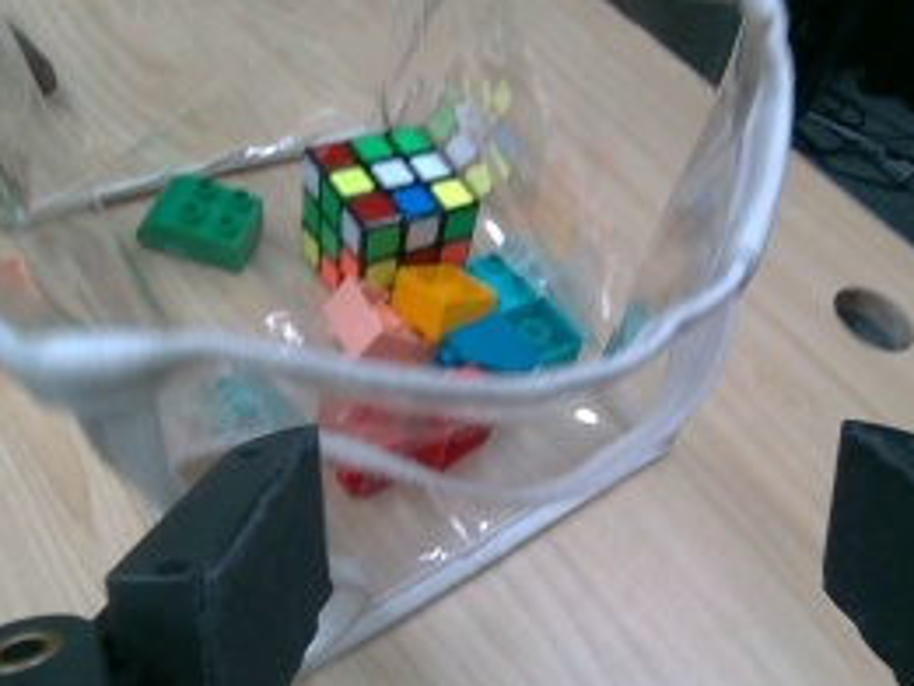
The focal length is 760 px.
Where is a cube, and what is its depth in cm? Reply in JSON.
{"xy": [386, 201], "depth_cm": 30.8}
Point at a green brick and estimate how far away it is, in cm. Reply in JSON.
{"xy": [201, 222], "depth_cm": 33.0}
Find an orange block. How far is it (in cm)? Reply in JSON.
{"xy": [439, 299], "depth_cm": 30.5}
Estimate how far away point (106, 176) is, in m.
0.36
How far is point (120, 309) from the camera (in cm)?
31.9
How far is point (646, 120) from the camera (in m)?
0.49
